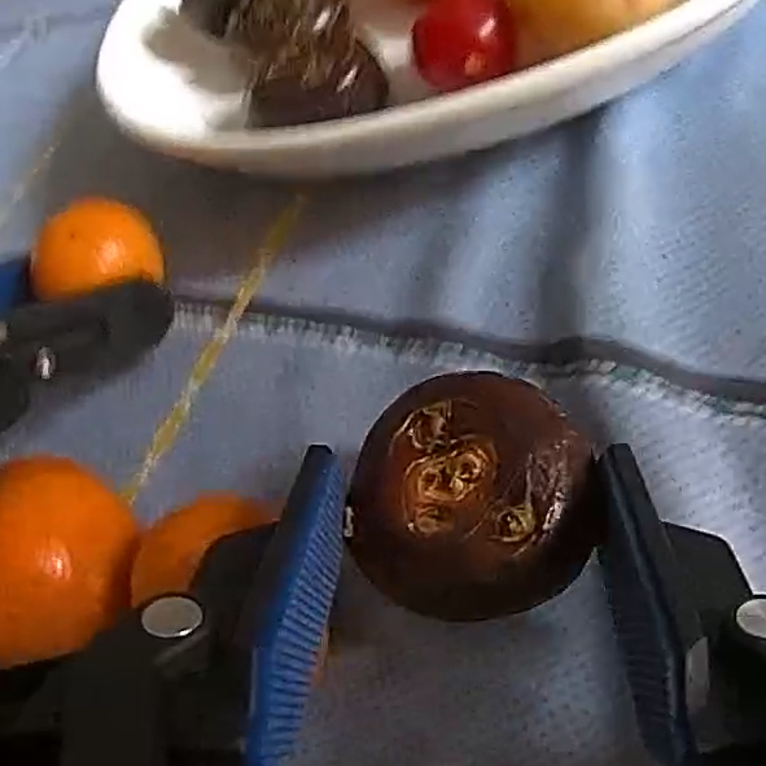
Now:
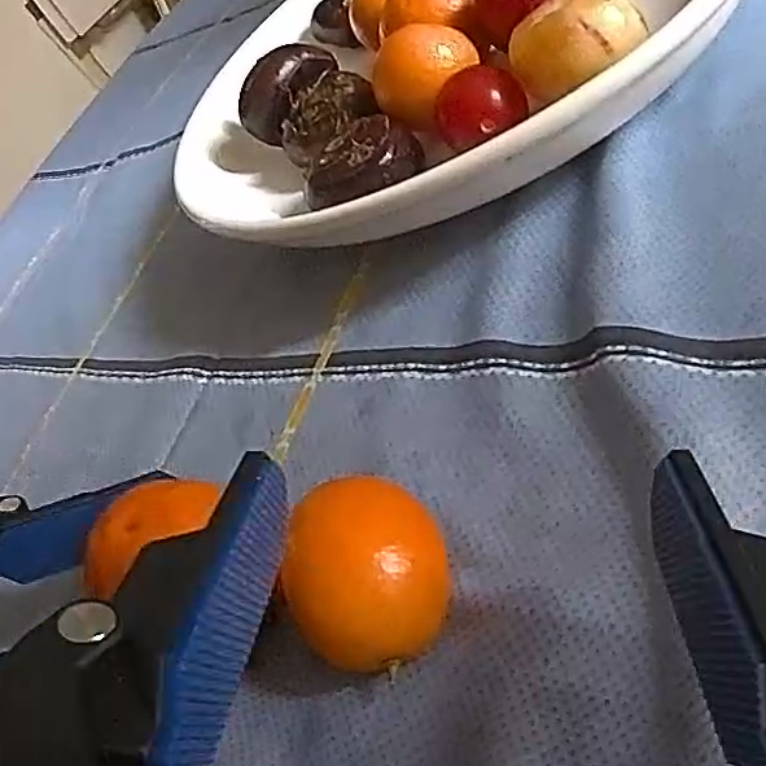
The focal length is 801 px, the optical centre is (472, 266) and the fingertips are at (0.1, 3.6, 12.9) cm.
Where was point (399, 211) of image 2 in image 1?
[355, 149]
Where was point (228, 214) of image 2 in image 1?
[149, 117]
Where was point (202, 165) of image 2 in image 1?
[131, 50]
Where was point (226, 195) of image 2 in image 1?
[151, 90]
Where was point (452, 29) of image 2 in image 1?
out of view
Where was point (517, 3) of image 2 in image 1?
out of view
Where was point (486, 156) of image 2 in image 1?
[470, 104]
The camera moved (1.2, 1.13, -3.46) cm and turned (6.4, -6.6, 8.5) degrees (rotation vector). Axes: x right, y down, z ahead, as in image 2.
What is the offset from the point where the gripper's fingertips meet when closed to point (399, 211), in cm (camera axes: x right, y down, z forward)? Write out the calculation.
Match in image 1: (355, 149)
Lens distortion: small
Without the rotation = (355, 149) rotated by (-6.4, 6.6, -8.5) degrees = (439, 251)
Disparity in x = 439 − 399 = 40 px
Pixels from centre = 439 − 472 = -33 px
Depth = (focal length × move right − pixels from centre × move ahead) ÷ disparity = (801 × 1.2 − (-33) × (-3.46)) ÷ 40 = (961.2 − 114.18) ÷ 40 = 847.02 ÷ 40 = 21.2 cm
Right of the camera = (x − centre x) × depth ÷ focal length = (399 − 472) × 21.2 ÷ 801 = -1.9 cm
Down from the camera = (y − centre y) × depth ÷ focal length = (211 − 266) × 21.2 ÷ 801 = -1.5 cm
From the fingertips = (right, down, depth) − fingertips = (-1.9, -1.5, 21.2) − (0.1, 3.6, 12.9) = (-2.0, -5.1, 8.3) cm
Between the fingers? no
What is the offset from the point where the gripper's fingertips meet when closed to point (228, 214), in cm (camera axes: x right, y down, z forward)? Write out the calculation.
Match in image 1: (149, 117)
Lens distortion: too large to triangulate
Estimated depth ≈ 26.4 cm
Right of the camera ≈ -8.3 cm
Down from the camera ≈ -1.8 cm
From the fingertips = (right, down, depth) − fingertips = (-8.3, -1.8, 26.4) − (0.1, 3.6, 12.9) = (-8.4, -5.4, 13.5) cm
Between the fingers? no
